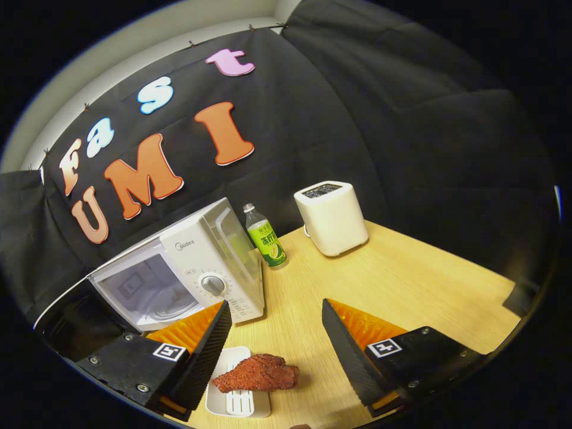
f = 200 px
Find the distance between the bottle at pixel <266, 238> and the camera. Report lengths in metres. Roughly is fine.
I'd estimate 0.48 metres.
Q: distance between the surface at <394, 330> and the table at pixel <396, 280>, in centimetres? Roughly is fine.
Around 23 centimetres, point to point.
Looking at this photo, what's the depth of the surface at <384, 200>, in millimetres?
The camera is 818 millimetres from the surface at <384, 200>.
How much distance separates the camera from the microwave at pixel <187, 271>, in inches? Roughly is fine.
The camera is 11 inches from the microwave at pixel <187, 271>.
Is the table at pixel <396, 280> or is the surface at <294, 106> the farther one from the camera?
The surface at <294, 106> is deeper.
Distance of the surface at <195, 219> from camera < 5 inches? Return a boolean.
False
